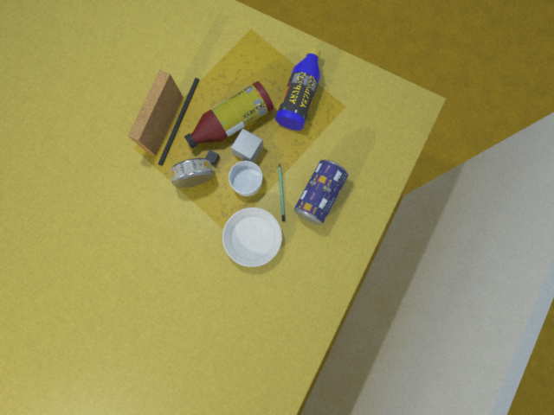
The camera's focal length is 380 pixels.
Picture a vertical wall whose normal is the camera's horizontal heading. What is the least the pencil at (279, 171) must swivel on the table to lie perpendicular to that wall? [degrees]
2

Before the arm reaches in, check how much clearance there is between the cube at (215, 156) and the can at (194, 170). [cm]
0.7

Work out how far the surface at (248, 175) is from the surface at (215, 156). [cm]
7.8

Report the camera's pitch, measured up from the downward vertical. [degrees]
9

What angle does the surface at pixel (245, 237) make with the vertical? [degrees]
90

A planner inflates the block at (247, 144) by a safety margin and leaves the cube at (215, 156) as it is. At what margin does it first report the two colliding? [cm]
2.9

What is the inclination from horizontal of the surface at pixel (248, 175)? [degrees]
0

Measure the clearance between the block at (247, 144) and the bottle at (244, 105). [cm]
0.7

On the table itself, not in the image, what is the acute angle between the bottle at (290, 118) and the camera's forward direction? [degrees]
21

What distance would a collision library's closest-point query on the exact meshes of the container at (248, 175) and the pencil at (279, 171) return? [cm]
3.5

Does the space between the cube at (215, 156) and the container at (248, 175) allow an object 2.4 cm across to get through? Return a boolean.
true

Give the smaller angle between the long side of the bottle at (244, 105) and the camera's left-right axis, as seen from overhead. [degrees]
33

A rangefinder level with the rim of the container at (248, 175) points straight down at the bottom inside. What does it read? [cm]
3.2

